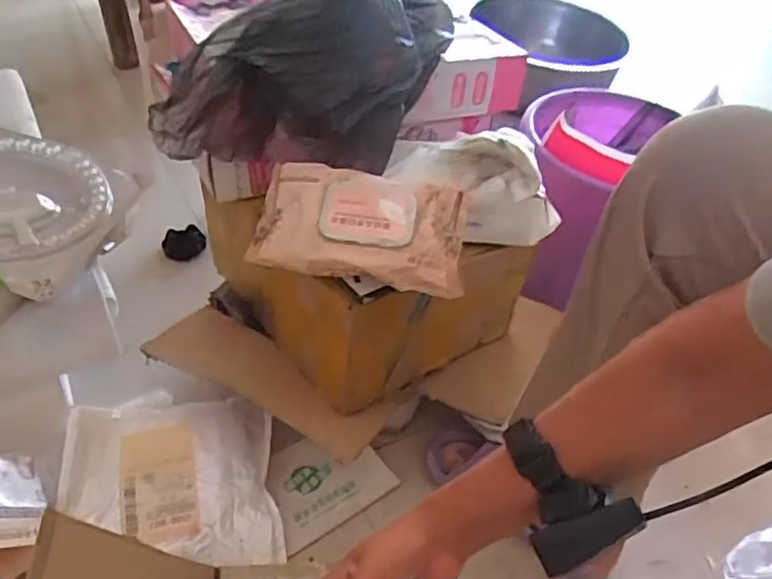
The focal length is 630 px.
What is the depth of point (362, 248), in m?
0.522
